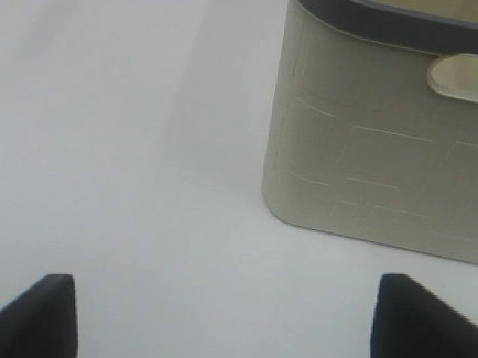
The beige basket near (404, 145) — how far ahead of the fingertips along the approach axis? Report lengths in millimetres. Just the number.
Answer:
207
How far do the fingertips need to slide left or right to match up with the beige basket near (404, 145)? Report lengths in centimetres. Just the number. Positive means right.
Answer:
11.1
